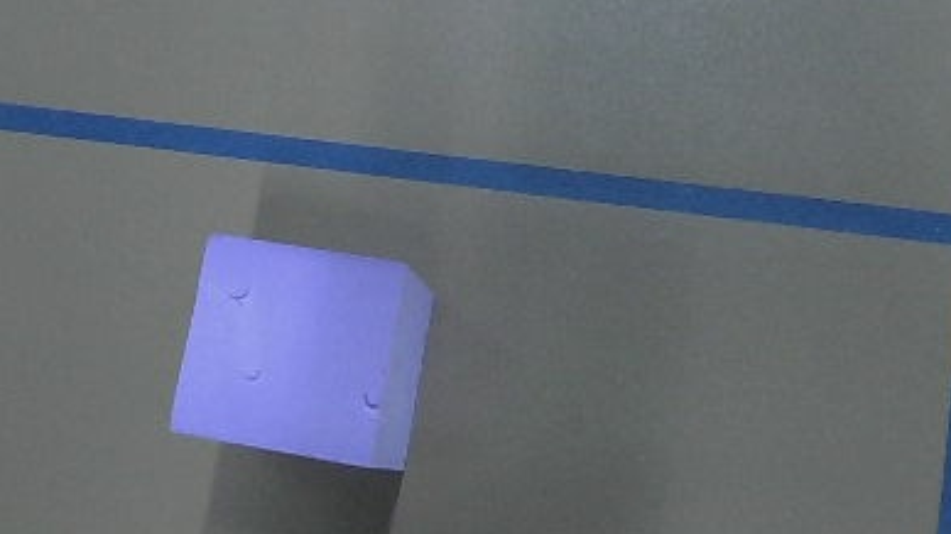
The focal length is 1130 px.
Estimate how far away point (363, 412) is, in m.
0.321
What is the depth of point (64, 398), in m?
0.399
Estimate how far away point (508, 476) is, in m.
0.373
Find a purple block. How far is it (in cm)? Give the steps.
Pixel: (307, 336)
Edges: (286, 451), (320, 250)
Apparent size = sqrt((320 - 286)^2 + (451 - 250)^2) = 204 px
Actual size ≈ 5.9 cm
Depth = focal length * actual size / apparent size = 1130 * 5.9 / 204 = 32.7 cm
